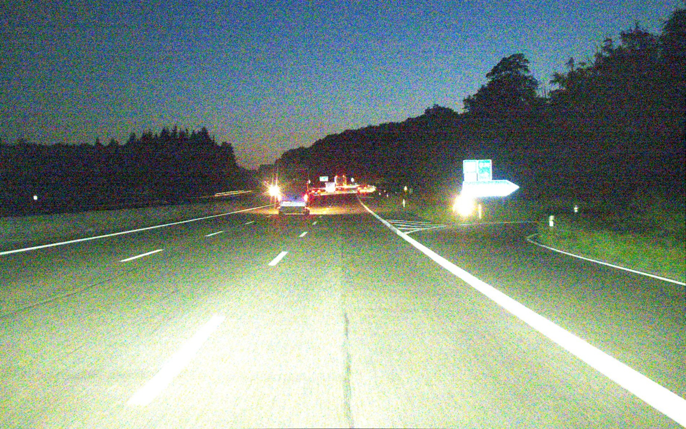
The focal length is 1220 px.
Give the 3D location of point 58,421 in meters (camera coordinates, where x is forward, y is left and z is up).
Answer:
(8.21, 1.89, -1.41)

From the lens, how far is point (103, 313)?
15708 mm

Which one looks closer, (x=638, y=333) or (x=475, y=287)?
(x=638, y=333)

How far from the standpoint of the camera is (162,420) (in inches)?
329

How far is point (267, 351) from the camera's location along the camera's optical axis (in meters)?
11.9

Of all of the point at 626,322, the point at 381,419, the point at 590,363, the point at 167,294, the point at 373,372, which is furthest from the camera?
the point at 167,294

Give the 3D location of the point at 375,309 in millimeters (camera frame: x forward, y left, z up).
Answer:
(16489, -469, -1329)

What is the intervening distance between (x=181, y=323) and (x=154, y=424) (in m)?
6.51

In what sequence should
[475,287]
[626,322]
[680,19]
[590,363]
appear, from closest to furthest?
[590,363] → [626,322] → [475,287] → [680,19]

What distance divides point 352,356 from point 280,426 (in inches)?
142

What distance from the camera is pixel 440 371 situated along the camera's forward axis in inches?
419

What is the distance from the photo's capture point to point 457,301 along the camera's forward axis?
17748 mm

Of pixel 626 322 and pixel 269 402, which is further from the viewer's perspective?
pixel 626 322

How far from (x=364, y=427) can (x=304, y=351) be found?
3.92m

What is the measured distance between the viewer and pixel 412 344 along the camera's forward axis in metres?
12.7

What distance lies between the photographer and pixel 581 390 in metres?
9.71

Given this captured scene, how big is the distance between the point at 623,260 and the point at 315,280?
395 inches

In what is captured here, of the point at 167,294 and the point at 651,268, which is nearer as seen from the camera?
the point at 167,294

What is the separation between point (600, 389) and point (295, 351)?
10.9 feet

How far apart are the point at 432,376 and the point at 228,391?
1831mm

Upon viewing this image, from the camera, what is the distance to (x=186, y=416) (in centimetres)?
842

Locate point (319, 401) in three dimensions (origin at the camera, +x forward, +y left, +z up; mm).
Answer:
(9089, 160, -1409)

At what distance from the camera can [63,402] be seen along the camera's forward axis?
8936 mm
